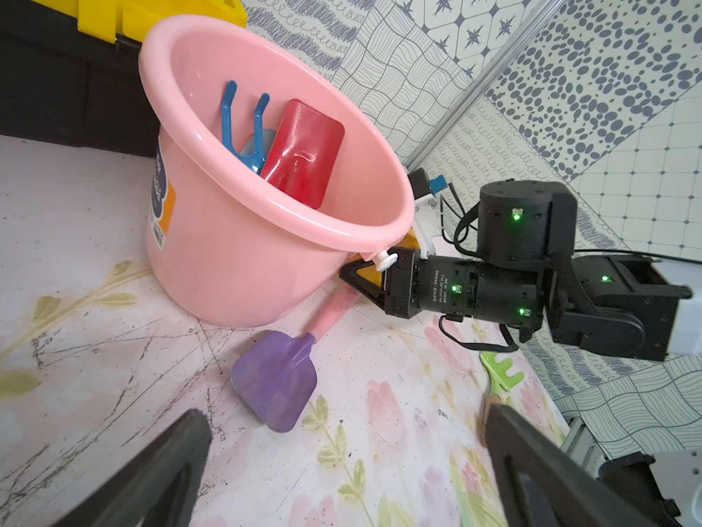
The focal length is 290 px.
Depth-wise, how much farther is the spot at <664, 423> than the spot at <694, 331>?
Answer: 331 mm
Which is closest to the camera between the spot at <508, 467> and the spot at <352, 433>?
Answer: The spot at <508, 467>
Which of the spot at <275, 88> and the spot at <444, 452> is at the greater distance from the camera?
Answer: The spot at <444, 452>
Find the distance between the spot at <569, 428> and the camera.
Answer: 589 mm
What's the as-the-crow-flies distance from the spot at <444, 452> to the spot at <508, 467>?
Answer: 333 mm
